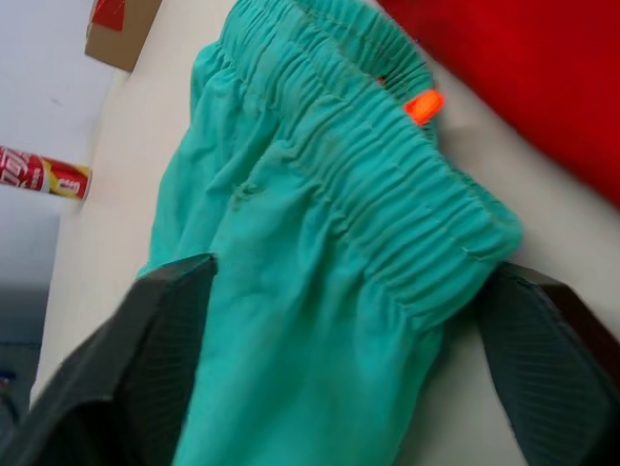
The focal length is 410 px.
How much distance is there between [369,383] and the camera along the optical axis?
0.297 feet

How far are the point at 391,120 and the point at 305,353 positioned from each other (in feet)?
0.192

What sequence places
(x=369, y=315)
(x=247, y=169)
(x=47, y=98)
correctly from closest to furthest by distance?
(x=369, y=315), (x=247, y=169), (x=47, y=98)

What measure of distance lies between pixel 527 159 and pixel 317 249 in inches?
2.00

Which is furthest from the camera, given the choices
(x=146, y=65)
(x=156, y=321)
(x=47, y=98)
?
(x=47, y=98)

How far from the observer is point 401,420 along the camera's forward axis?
0.288 feet

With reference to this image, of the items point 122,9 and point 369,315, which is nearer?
point 369,315

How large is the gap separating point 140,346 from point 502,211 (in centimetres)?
7.0

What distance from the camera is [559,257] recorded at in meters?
0.081

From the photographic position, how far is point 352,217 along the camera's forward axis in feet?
0.314

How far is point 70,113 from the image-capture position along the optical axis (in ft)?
2.358

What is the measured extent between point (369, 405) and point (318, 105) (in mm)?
71

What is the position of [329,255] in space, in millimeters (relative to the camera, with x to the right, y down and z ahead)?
(5, 5, 100)

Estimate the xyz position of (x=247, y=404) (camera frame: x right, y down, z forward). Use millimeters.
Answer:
(-15, 41, 100)

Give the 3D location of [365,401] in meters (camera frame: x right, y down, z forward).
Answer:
(0.012, 0.037, 0.091)

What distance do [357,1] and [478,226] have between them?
0.078m

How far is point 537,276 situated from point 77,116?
0.817m

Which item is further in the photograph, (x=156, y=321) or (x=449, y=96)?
(x=449, y=96)

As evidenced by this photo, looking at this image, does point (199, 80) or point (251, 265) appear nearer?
point (251, 265)

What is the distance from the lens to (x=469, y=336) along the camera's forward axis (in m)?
0.092

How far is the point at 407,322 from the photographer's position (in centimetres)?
8.7

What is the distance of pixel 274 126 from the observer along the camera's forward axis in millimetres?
121

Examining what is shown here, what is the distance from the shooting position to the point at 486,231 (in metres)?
0.079
